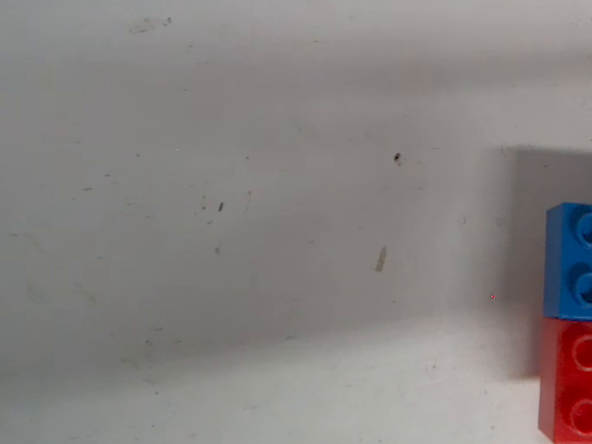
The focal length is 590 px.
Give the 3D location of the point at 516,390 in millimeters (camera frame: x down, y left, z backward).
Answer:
(54, -74, -194)

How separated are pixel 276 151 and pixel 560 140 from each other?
101mm

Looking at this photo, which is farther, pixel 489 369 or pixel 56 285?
pixel 56 285

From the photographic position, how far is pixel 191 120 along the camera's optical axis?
0.712 feet

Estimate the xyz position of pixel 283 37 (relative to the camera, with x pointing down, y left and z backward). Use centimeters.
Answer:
(-6.1, 0.3, -21.6)

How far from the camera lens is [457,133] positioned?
0.670 ft

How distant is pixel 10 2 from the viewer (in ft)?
0.749

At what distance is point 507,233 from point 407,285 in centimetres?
3.9

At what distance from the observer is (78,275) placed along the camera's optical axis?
0.711 feet

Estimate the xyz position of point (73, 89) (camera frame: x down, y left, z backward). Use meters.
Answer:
(-0.042, 0.067, -0.223)

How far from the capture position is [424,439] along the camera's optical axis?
19.7cm

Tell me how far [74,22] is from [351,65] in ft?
0.295

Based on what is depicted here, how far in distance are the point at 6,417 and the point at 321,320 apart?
91 millimetres

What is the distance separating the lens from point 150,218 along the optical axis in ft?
0.707

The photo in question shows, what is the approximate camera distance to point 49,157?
22.1 centimetres

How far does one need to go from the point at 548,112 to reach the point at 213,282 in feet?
0.416

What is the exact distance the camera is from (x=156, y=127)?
0.218 meters

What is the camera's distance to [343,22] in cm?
21.4

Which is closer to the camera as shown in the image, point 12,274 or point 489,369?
point 489,369

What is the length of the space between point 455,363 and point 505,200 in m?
0.055
